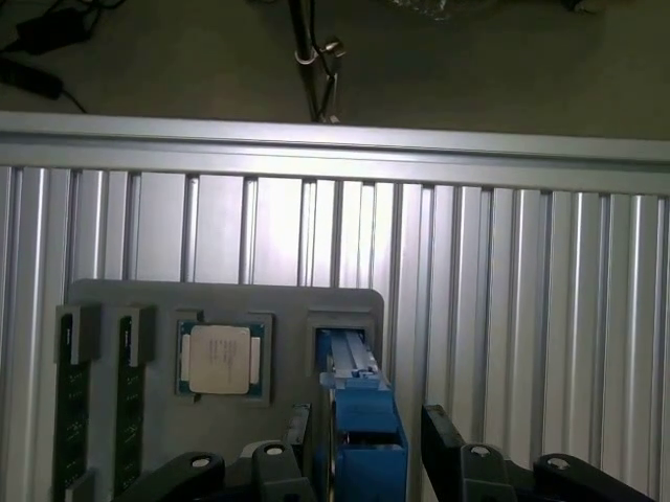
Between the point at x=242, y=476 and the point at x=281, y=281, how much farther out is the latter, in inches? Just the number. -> 7.2
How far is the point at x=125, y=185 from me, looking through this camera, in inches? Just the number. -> 10.9
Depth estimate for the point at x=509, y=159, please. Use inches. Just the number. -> 11.0
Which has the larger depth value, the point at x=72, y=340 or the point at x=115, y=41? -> point at x=115, y=41
